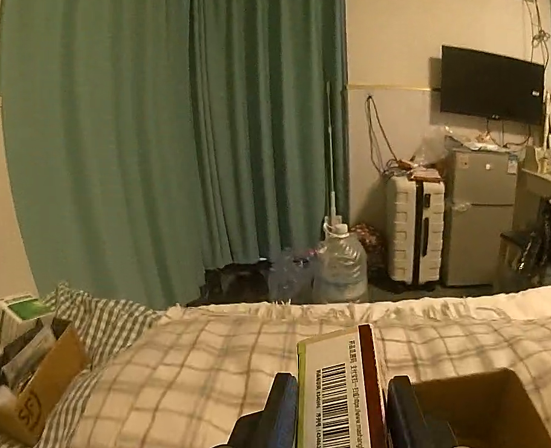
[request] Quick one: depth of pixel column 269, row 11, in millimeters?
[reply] 2097 millimeters
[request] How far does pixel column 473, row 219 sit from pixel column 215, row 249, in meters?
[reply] 1.616 meters
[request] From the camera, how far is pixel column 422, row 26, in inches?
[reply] 77.0 inches
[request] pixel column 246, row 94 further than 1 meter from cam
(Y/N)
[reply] Y
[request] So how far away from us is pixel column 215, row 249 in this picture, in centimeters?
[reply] 245.5 centimeters
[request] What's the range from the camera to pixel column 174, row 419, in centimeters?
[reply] 35.1 centimeters
